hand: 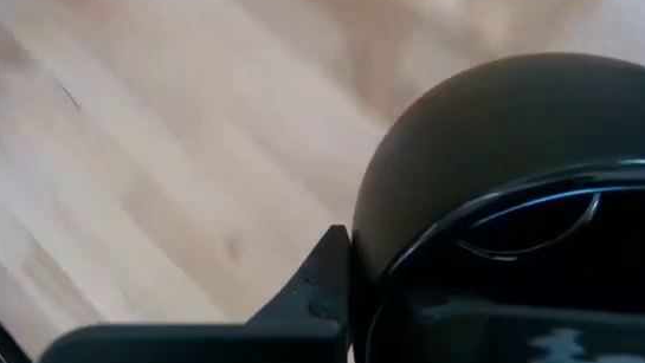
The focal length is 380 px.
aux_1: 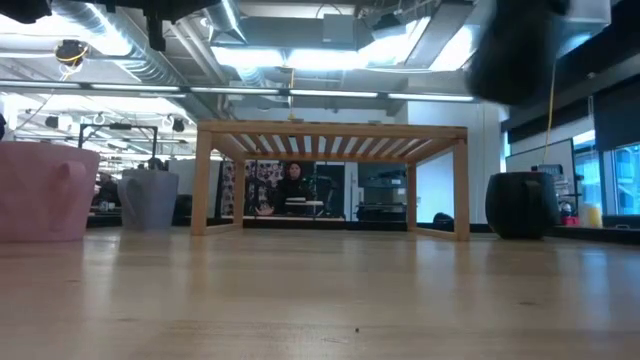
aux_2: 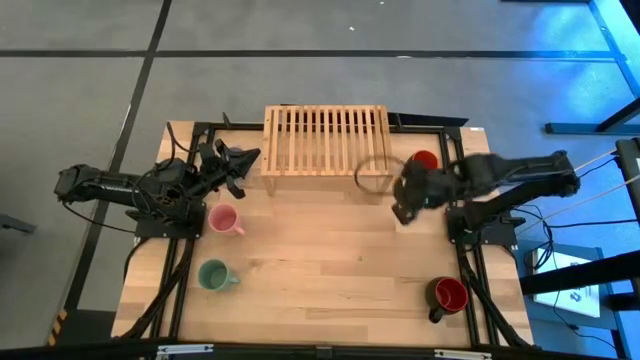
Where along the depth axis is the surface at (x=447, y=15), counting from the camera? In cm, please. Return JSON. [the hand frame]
{"estimate_cm": 35.7}
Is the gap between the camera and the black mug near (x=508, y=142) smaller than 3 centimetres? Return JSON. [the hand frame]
{"estimate": false}
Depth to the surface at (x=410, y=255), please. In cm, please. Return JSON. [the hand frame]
{"estimate_cm": 7.1}
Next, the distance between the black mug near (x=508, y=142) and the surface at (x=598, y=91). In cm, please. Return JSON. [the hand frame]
{"estimate_cm": 2.4}
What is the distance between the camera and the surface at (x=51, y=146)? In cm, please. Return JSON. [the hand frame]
{"estimate_cm": 42.0}
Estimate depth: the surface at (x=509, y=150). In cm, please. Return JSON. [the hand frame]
{"estimate_cm": 7.3}
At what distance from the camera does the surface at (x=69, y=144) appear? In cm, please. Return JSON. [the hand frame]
{"estimate_cm": 41.6}
